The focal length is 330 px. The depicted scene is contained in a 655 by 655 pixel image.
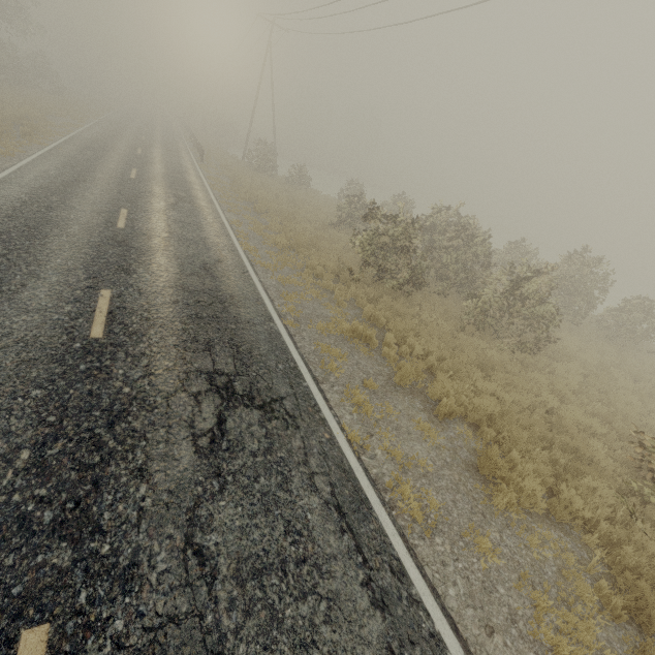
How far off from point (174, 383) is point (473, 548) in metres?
5.11

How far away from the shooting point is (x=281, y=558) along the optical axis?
365 cm

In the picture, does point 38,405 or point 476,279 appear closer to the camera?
point 38,405

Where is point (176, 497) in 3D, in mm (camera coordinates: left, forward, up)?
(1753, 3831, -1967)

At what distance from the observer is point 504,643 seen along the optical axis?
150 inches

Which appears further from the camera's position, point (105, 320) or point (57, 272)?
point (57, 272)

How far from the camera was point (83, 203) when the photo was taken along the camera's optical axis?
1082 centimetres

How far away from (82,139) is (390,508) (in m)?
25.4

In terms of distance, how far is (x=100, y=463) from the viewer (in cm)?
389

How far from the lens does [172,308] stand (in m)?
7.13

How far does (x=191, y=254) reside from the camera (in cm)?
994

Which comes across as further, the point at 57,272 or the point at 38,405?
the point at 57,272

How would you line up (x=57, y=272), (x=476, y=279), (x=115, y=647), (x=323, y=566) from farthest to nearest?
1. (x=476, y=279)
2. (x=57, y=272)
3. (x=323, y=566)
4. (x=115, y=647)

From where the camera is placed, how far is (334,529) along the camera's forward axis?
13.6 ft

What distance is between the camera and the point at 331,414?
19.6 ft

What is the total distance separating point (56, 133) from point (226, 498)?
25.0 meters

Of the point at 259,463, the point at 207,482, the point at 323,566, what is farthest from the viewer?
the point at 259,463

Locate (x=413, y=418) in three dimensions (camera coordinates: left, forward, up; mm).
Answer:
(-1783, 6833, -1886)

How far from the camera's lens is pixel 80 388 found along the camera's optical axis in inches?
184

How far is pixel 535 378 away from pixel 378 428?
6.29 metres

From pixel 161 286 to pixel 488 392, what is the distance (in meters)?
8.30

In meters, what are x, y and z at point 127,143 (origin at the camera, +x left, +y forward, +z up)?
(13.79, 22.81, 12.74)

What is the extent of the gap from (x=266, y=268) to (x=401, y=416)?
7.01 m
